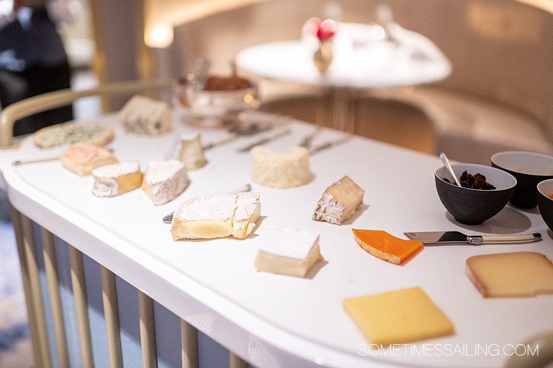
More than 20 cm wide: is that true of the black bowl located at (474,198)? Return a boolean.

false

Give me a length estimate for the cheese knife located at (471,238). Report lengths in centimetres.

20.9

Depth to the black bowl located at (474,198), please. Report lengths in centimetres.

117.9

